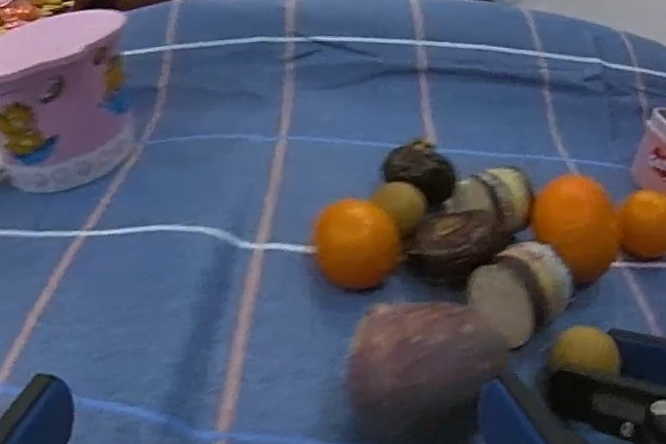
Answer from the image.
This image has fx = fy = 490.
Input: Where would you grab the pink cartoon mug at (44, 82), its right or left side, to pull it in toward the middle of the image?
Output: Right
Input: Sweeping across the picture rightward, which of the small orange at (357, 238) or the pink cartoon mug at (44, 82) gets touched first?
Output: The pink cartoon mug
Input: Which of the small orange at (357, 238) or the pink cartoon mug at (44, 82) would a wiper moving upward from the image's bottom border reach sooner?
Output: The small orange
